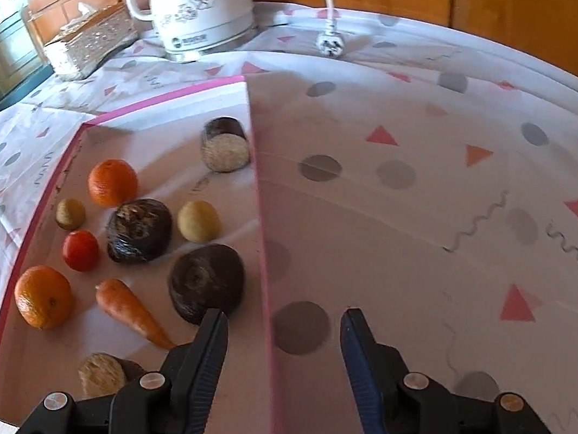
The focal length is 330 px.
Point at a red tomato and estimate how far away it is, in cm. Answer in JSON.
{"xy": [80, 250], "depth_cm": 19.2}
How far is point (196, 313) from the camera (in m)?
0.157
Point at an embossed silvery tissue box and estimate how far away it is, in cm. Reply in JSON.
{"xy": [93, 36], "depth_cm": 47.4}
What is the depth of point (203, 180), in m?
0.243
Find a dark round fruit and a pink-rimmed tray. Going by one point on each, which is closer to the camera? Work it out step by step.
Dark round fruit: pixel (207, 279), depth ~ 16.3 cm
Pink-rimmed tray: pixel (156, 134), depth ~ 29.7 cm
Comparison: 16.3 < 29.7
Closer to the camera: dark round fruit
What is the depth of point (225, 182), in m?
0.238
